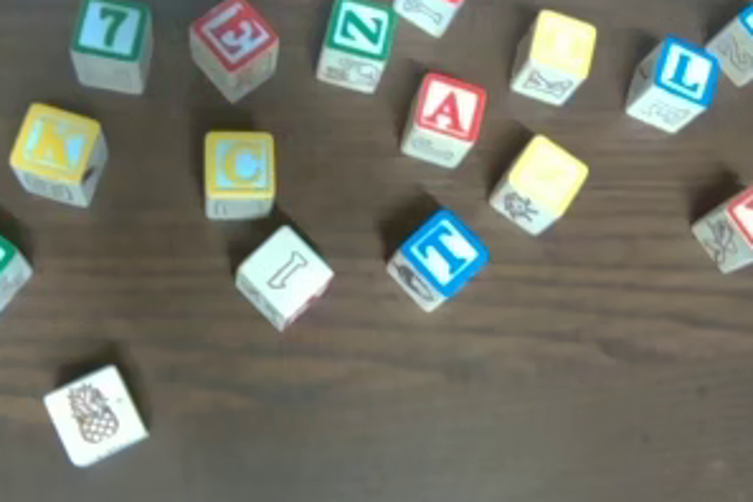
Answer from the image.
### how wide is the pale block near column 285, row 275, more than 1.9 cm? Return a boolean.
True

### What's the grasp width for the yellow block near column 59, row 135?
Approx. 3.0 cm.

